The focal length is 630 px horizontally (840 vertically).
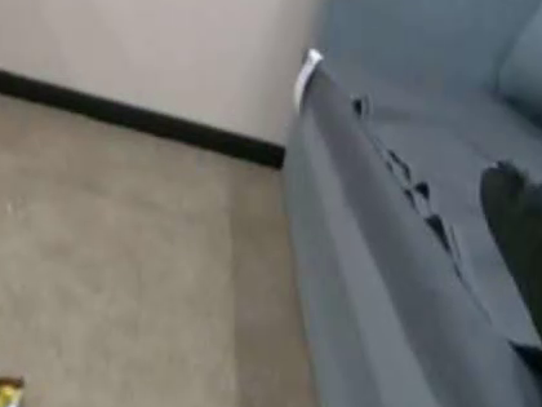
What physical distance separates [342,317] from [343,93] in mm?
317

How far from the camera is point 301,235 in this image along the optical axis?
1094mm

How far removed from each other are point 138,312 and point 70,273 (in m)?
0.130

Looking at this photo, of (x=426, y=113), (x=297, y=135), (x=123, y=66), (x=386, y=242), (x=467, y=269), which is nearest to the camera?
(x=467, y=269)

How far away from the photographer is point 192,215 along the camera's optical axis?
4.233 feet

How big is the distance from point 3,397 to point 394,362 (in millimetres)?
455

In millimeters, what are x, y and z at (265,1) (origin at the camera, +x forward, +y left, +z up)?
(1510, 18, 362)

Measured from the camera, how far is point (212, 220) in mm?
1306

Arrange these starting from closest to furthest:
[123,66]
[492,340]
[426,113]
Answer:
[492,340] < [426,113] < [123,66]

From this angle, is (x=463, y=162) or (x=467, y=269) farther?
(x=463, y=162)

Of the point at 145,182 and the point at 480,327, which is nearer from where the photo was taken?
the point at 480,327

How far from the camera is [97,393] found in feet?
2.668

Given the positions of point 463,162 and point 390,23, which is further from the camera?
point 390,23

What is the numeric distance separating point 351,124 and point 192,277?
1.229 ft

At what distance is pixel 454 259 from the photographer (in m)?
0.595

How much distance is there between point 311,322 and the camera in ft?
3.083

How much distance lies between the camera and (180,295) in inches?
41.39

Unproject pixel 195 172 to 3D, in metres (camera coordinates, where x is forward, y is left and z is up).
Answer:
(1.467, 0.180, 0.055)

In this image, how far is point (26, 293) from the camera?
92.7 centimetres

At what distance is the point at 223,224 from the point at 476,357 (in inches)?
33.27

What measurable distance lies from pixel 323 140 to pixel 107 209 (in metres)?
0.451

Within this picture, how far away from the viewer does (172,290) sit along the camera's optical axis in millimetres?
1059

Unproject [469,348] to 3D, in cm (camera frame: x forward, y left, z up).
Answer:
(50.6, -14.8, -8.2)
